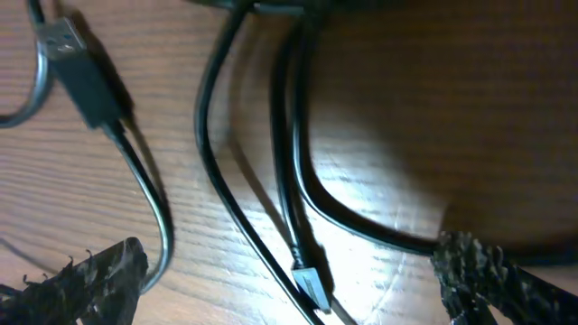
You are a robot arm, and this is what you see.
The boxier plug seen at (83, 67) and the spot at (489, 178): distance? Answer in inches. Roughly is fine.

6

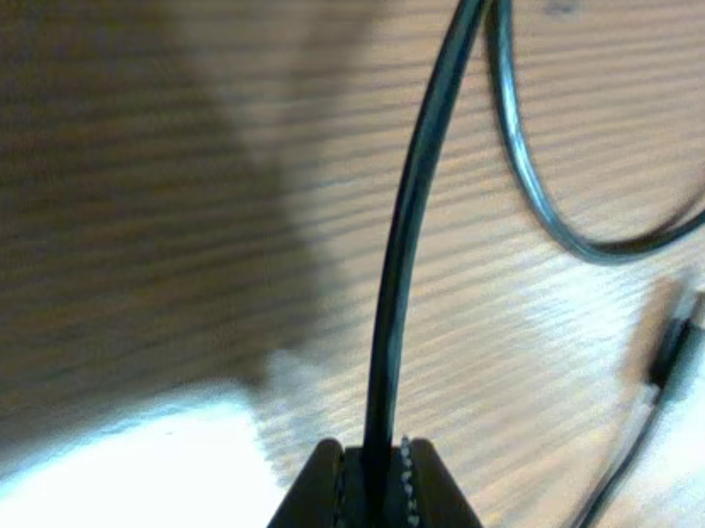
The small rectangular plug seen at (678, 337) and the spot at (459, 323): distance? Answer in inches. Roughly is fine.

5

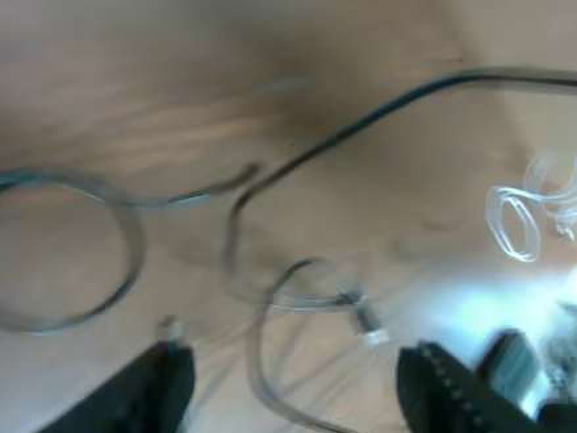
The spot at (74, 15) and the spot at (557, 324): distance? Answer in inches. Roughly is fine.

31

